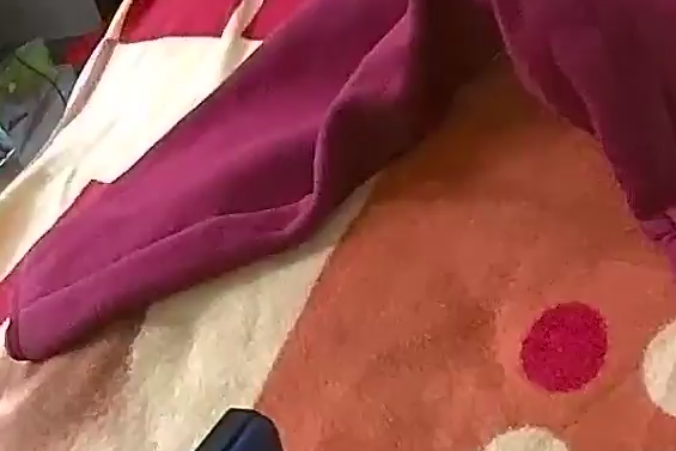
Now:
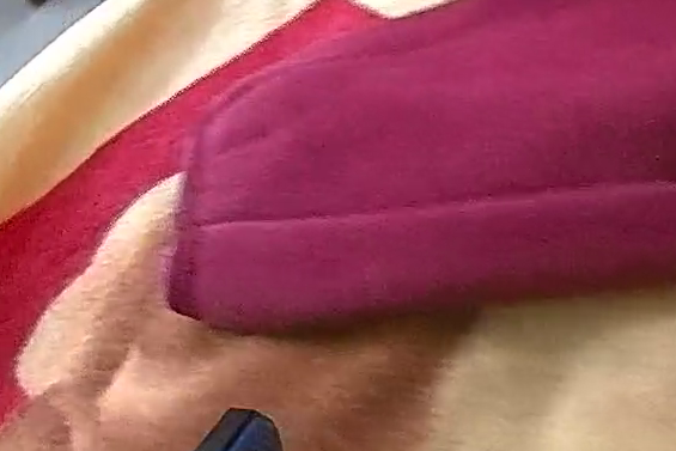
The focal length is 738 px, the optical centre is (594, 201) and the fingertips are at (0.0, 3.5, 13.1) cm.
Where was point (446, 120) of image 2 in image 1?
[124, 221]
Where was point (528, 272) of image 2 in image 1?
[158, 280]
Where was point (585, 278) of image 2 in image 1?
[191, 275]
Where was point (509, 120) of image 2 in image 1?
[152, 210]
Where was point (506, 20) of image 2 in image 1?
[165, 160]
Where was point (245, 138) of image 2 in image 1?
[35, 263]
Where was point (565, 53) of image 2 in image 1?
[185, 166]
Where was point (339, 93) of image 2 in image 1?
[75, 227]
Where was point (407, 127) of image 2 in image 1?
[107, 230]
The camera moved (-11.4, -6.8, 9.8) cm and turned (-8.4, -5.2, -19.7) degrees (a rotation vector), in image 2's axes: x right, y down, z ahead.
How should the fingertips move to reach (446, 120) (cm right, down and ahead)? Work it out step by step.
In image 1: (124, 221)
Lens distortion: too large to triangulate
Depth: about 15.2 cm
Right of the camera = (x - centre x) * depth / focal length = (446 - 594) * 15.2 / 738 = -3.0 cm
Down from the camera = (y - centre y) * depth / focal length = (120 - 201) * 15.2 / 738 = -1.7 cm
From the fingertips = (right, down, depth) - fingertips = (-3.0, -1.7, 15.2) - (0.0, 3.5, 13.1) = (-3.0, -5.2, 2.1) cm
Would the fingertips close on that exact spot? no
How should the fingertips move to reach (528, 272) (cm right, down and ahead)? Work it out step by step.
In image 1: (158, 280)
Lens distortion: too large to triangulate
Depth: about 13.9 cm
Right of the camera = (x - centre x) * depth / focal length = (528 - 594) * 13.9 / 738 = -1.2 cm
Down from the camera = (y - centre y) * depth / focal length = (272 - 201) * 13.9 / 738 = 1.3 cm
From the fingertips = (right, down, depth) - fingertips = (-1.2, 1.3, 13.9) - (0.0, 3.5, 13.1) = (-1.2, -2.2, 0.8) cm
Would the fingertips close on that exact spot? no
